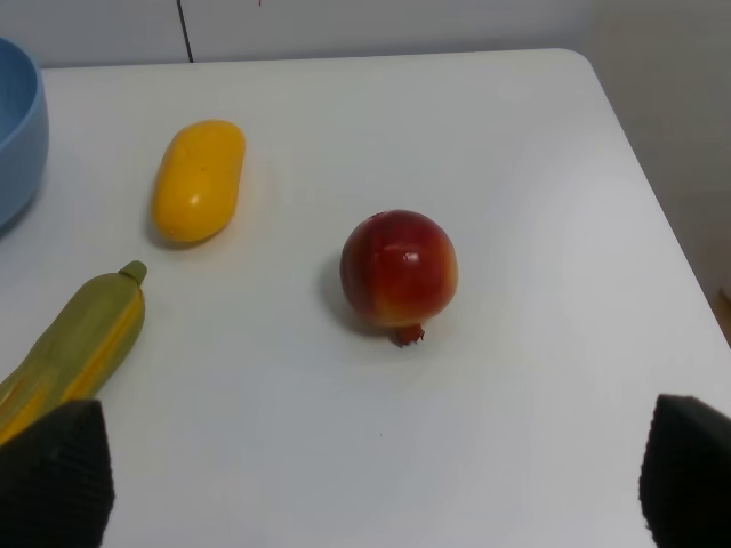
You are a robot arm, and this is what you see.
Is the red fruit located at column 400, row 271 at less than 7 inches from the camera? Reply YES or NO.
NO
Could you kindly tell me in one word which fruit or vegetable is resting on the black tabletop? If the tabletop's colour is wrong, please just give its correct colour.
White
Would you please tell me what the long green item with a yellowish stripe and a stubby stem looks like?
A zucchini or similar squash
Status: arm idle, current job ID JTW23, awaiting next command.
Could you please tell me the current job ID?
The job ID is JTW23.
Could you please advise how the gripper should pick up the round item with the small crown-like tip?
Grip gently around its sides.
